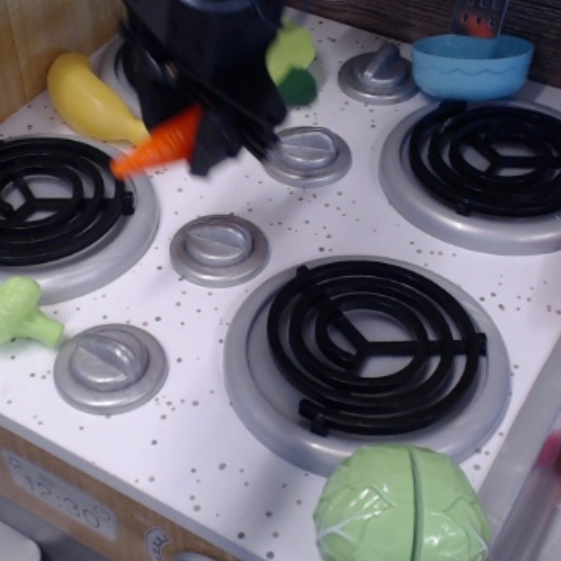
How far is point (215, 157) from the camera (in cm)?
44.3
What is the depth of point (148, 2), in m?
0.430
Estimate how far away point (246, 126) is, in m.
0.428
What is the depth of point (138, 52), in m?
0.436
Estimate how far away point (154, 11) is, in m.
0.428
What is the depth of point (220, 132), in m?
0.425
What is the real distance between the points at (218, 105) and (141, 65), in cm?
4.4
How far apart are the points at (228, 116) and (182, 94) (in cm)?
6.0
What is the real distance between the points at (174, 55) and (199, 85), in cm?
2.2
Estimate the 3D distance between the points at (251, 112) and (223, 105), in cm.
2.1
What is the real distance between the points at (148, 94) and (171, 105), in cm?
2.4
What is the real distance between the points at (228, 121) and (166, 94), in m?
0.055
